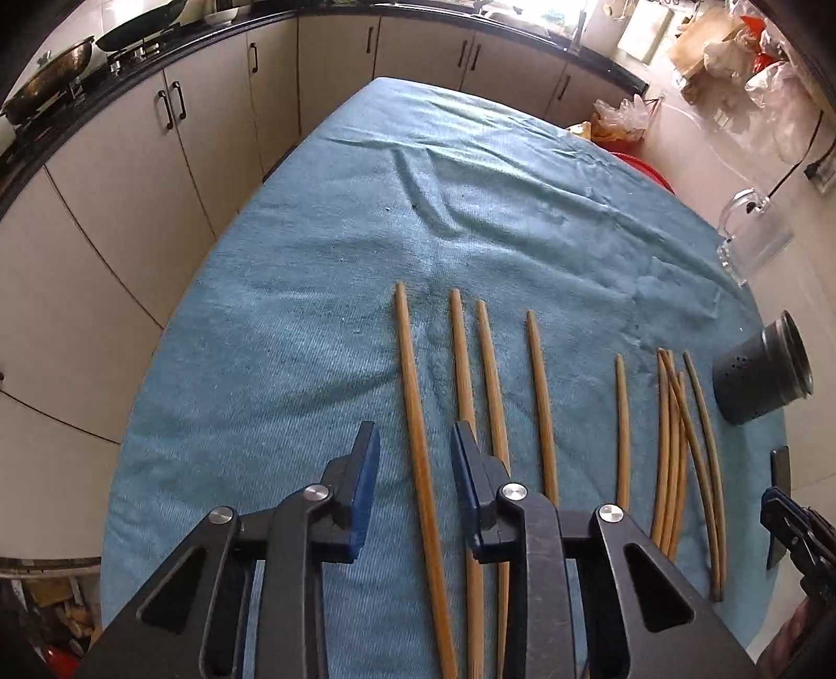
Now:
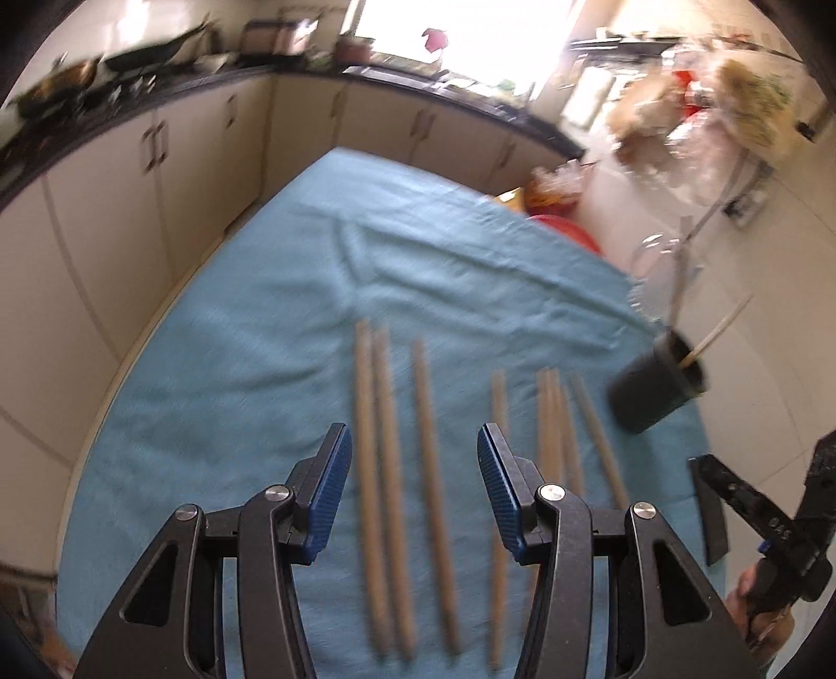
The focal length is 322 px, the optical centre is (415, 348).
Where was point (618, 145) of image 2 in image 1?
[684, 83]
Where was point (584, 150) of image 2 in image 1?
[646, 85]
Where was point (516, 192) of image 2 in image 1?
[584, 126]
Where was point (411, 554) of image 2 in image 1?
hidden
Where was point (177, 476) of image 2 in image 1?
hidden
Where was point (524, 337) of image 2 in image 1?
[640, 307]
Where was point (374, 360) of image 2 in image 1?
[476, 348]
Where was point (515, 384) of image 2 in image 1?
[638, 370]
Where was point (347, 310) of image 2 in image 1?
[432, 275]
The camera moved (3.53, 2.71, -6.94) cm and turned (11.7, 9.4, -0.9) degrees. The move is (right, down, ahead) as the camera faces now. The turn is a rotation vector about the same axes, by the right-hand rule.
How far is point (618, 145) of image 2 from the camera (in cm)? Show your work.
Same point in image 1: (684, 83)
Lens distortion: too large to triangulate
Estimated depth: about 75.9 cm
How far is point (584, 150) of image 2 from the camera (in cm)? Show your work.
Same point in image 1: (646, 85)
Lens distortion: too large to triangulate
Estimated depth: about 110.1 cm
